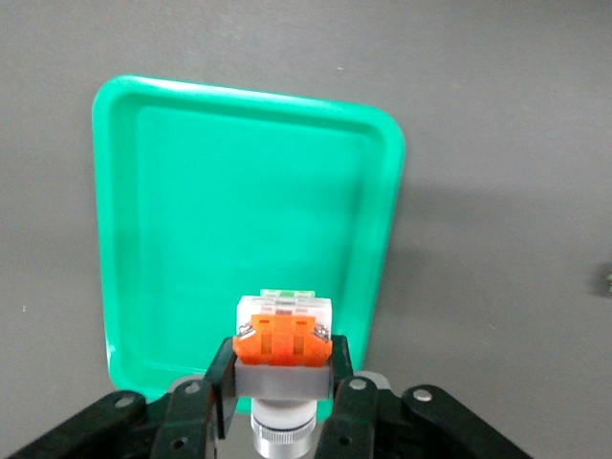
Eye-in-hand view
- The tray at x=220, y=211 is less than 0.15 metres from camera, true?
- no
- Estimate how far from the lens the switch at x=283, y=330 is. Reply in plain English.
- In camera coordinates, the switch at x=283, y=330 has a depth of 136 millimetres.
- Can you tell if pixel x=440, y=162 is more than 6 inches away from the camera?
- yes
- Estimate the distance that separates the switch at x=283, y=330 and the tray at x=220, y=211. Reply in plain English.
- The distance from the switch at x=283, y=330 to the tray at x=220, y=211 is 247 millimetres.
